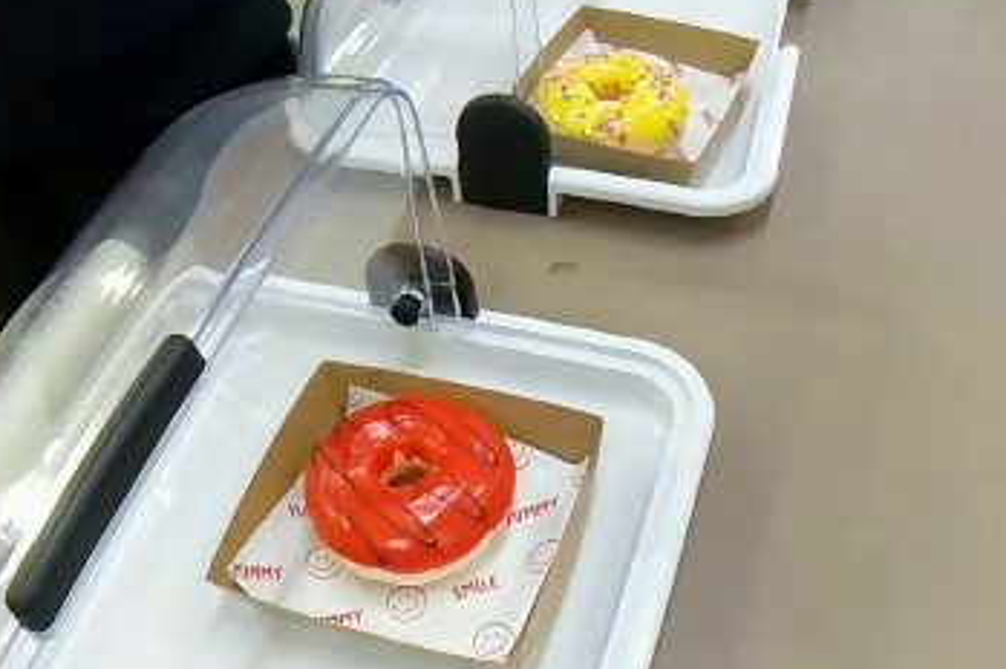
Width of the red-glazed donut near (407, 483) please.

About 90 millimetres.

Need depth of the yellow sprinkled donut near (621, 99) from the camera.

About 613 millimetres.

how far between the red-glazed donut near (407, 483) and the yellow sprinkled donut near (621, 99)

About 300 millimetres.

Range to the red-glazed donut near (407, 483)?

About 460 millimetres.

